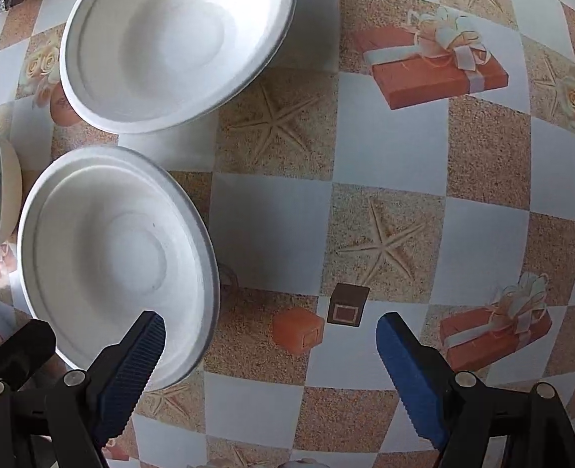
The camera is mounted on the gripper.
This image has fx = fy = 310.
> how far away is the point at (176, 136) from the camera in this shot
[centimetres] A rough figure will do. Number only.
17
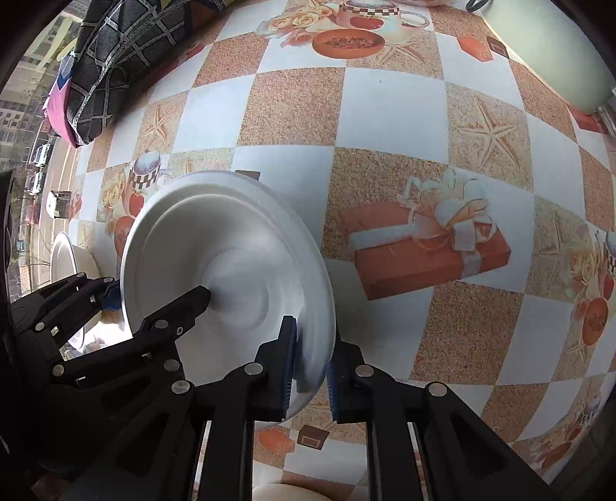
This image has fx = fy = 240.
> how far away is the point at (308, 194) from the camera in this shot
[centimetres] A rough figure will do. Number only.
14
